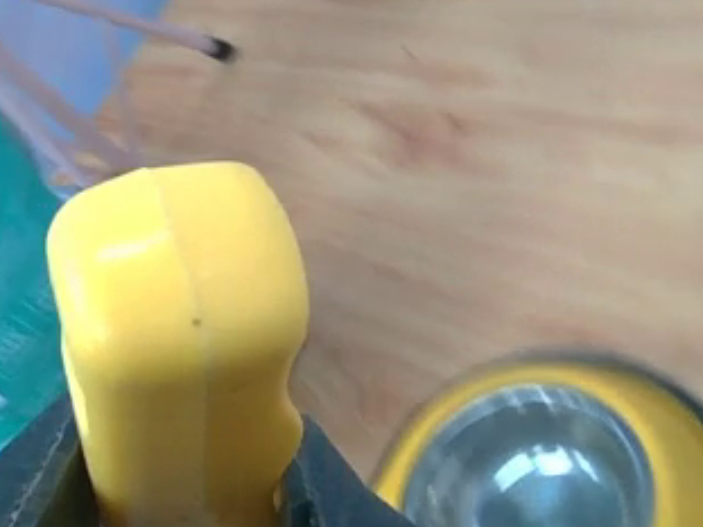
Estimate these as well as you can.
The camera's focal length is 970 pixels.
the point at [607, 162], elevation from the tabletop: 0.0 centimetres
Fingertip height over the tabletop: 40.5 centimetres
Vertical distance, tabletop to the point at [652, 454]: 4.4 centimetres
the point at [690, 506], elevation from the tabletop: 3.5 centimetres
